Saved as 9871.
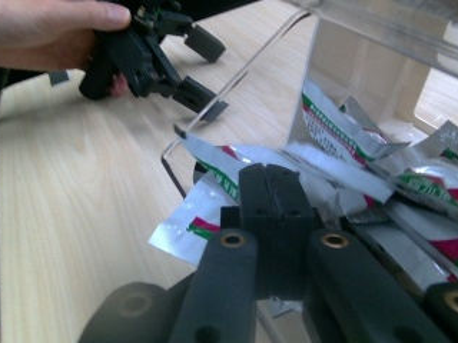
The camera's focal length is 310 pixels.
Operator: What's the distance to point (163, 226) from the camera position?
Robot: 4.5 inches
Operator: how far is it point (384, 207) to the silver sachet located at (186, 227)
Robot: 3.2 inches
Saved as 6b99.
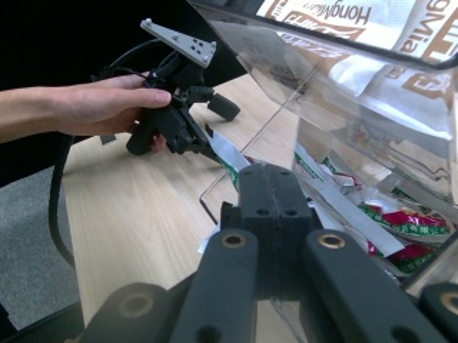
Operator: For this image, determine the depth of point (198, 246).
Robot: 11.2 inches
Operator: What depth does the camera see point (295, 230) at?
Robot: 3.2 inches
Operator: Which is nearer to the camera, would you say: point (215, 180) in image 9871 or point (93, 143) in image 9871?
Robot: point (215, 180) in image 9871
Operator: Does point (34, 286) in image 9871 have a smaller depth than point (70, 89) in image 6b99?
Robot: yes
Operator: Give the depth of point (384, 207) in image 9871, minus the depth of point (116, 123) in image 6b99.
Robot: -10.1 inches
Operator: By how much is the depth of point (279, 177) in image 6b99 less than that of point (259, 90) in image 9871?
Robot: 8.4 inches
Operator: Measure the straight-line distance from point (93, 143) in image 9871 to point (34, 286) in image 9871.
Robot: 5.1 inches
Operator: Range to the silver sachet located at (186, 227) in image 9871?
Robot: 4.0 inches
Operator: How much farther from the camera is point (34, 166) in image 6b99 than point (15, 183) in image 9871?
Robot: 50.6 inches
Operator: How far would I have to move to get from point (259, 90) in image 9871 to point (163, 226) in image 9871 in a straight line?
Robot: 9.4 inches
